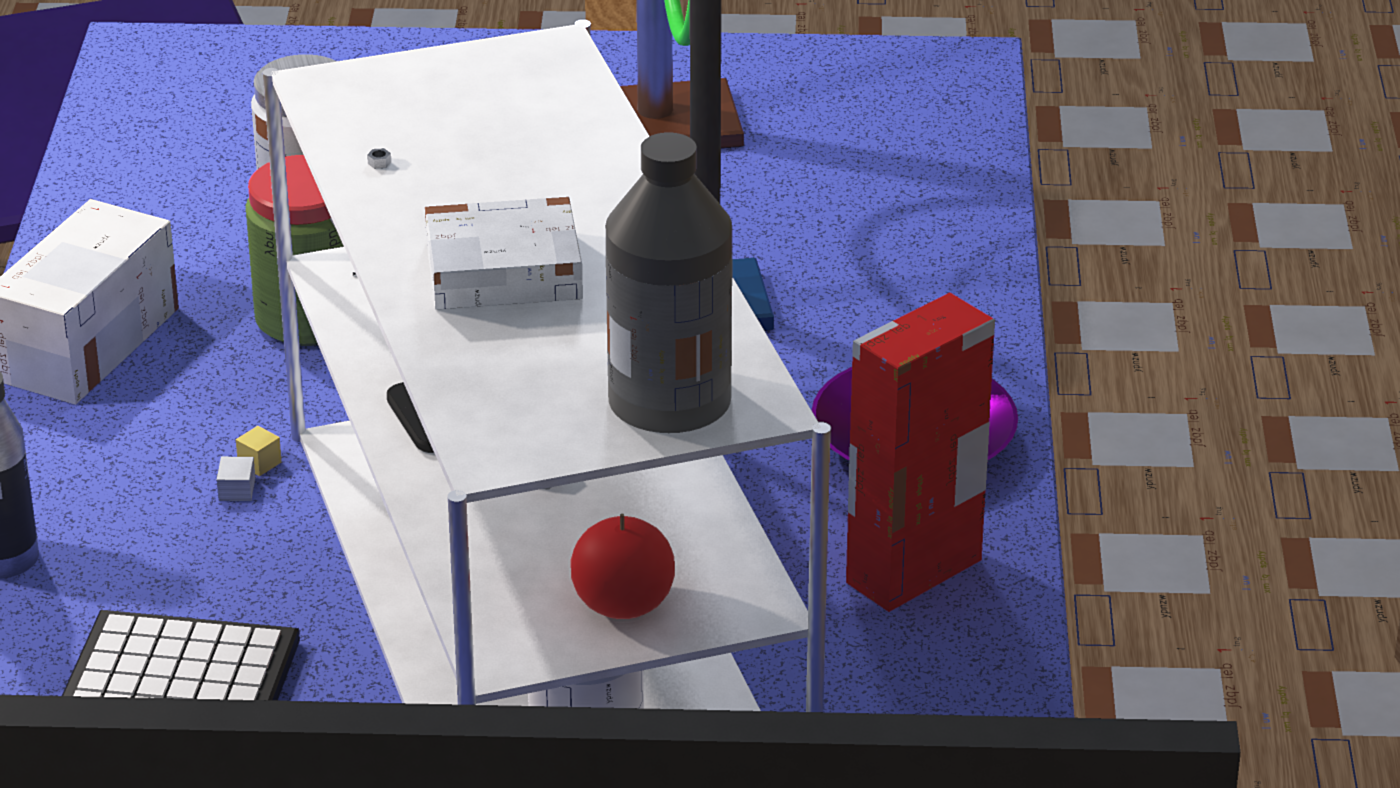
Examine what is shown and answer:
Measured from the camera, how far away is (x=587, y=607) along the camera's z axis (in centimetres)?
211.8

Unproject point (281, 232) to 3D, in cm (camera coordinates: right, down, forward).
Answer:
(-27.5, -10.6, 240.5)

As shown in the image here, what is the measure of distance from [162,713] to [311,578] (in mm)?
854

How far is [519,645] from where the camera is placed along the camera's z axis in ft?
6.85

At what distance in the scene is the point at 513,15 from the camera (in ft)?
16.09

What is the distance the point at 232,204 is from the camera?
108.35 inches

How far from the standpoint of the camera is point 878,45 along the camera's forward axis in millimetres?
2949

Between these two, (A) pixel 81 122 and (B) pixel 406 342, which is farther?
(A) pixel 81 122

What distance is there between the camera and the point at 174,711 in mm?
1526

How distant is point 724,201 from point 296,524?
49.4cm

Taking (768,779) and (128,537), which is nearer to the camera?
(768,779)

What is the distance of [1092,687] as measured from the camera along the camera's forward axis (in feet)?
12.32

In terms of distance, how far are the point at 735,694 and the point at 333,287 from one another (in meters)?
0.39

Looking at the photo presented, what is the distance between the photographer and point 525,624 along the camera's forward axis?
210.5 cm

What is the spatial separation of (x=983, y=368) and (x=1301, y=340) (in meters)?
2.04

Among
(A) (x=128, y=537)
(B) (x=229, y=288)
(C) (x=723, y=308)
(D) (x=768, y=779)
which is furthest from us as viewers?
(B) (x=229, y=288)

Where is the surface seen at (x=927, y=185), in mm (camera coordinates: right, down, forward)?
(173, -158, 2774)
